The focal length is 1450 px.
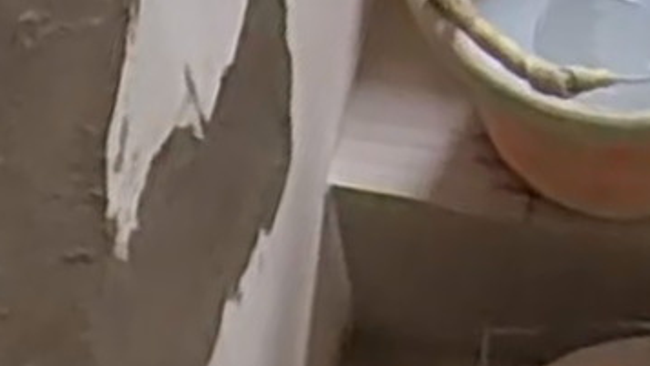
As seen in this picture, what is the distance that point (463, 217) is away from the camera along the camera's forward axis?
0.86 m

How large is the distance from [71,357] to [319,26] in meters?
0.33

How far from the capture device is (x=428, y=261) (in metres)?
0.87

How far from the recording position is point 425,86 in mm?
892

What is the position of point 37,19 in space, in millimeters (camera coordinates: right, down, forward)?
(-84, -49, 440)

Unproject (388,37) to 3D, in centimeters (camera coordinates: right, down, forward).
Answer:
(3.9, -9.1, 90.2)

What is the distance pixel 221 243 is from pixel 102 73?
19.3 centimetres

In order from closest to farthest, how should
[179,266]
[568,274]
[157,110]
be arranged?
[157,110]
[179,266]
[568,274]

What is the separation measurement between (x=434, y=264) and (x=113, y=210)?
374 mm

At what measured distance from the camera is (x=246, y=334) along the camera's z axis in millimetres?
731

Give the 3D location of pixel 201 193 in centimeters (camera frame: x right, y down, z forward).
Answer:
(-5.2, 0.4, 62.5)

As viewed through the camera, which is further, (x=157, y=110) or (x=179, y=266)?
(x=179, y=266)

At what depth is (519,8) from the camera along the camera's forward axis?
0.77 m

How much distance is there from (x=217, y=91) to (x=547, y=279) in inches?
12.23

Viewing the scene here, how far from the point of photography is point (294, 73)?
749 mm

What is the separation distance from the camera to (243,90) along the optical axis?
0.66 meters

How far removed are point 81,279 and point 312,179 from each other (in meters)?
0.33

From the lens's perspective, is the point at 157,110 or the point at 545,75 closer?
the point at 157,110

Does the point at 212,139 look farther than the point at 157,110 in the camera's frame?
Yes

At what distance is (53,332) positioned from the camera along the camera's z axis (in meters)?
0.49

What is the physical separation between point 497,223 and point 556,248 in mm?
38

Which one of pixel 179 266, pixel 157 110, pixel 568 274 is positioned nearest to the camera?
pixel 157 110

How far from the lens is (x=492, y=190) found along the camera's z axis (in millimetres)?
849
